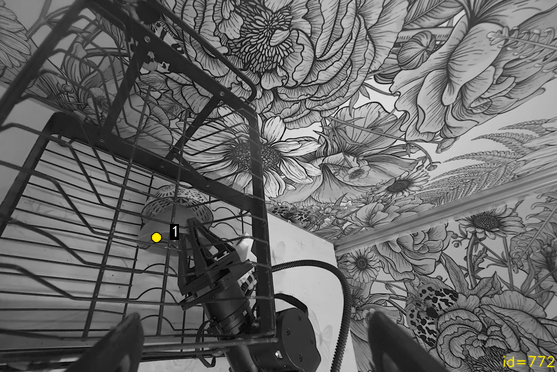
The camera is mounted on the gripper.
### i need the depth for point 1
Depth: 35.4 cm.

